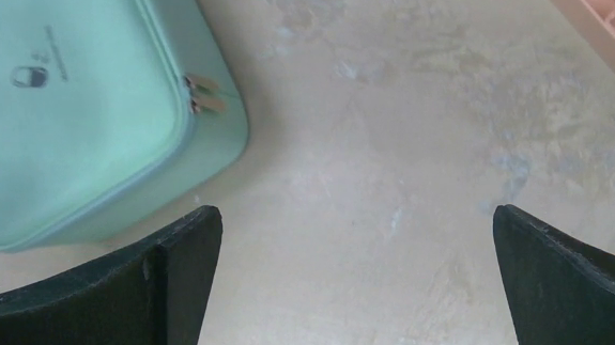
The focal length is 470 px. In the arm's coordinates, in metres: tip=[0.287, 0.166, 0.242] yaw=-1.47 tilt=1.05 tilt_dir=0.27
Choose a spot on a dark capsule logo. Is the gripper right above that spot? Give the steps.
Dark capsule logo: at (30, 76)
Going straight down, the gripper lands at: (442, 222)
Error right in the picture ≈ -0.321 m
Error up in the picture ≈ 0.119 m
Picture right, in the arm's axes = (cos(yaw), sin(yaw)) = (cos(-1.47), sin(-1.47)) = (0.101, -0.995)
Picture up, in the arm's axes = (-sin(yaw), cos(yaw)) = (0.995, 0.101)
Move = error right * picture right + error up * picture up = -0.321 * (0.101, -0.995) + 0.119 * (0.995, 0.101) = (0.086, 0.331) m
Goal = tip + move = (0.287, 0.166) + (0.086, 0.331) = (0.373, 0.497) m
Length of the move = sqrt(0.086^2 + 0.331^2) = 0.342 m
Lined up (within 0.02 m)? 0.342 >= 0.02, so no
